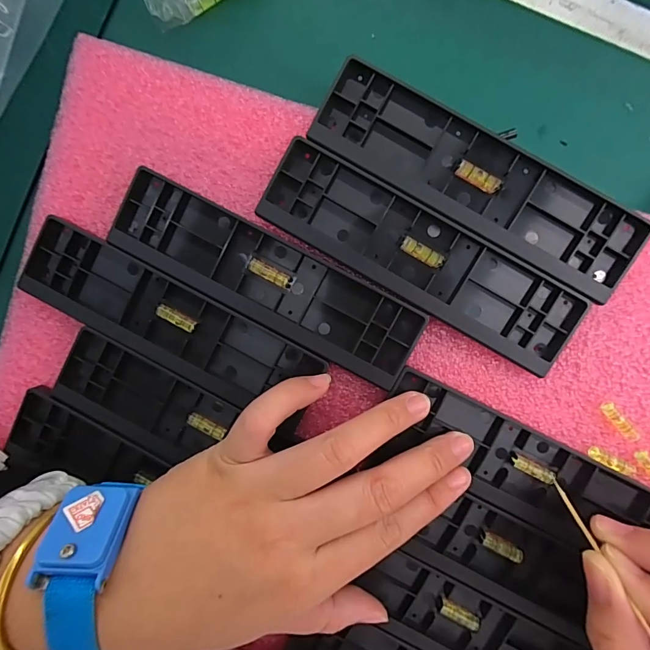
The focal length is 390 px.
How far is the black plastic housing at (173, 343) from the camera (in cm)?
19.7
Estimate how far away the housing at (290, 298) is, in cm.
19.1
